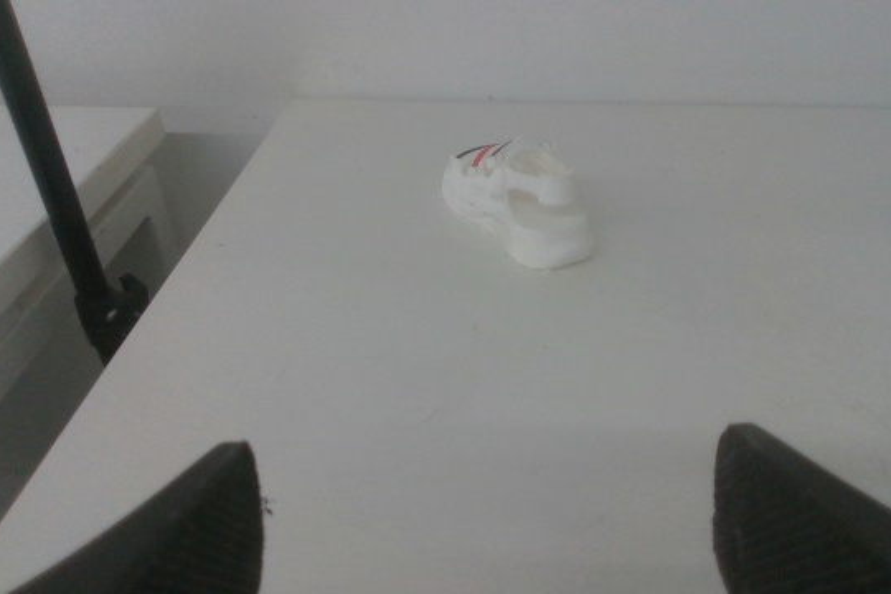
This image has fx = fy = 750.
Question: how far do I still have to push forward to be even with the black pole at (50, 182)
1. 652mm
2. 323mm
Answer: 2. 323mm

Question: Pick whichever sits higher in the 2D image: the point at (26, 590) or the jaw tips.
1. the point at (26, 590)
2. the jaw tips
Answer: 2. the jaw tips

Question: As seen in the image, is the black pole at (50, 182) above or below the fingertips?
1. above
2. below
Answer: 1. above

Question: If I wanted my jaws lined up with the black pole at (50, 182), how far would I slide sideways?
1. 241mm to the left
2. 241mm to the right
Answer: 1. 241mm to the left

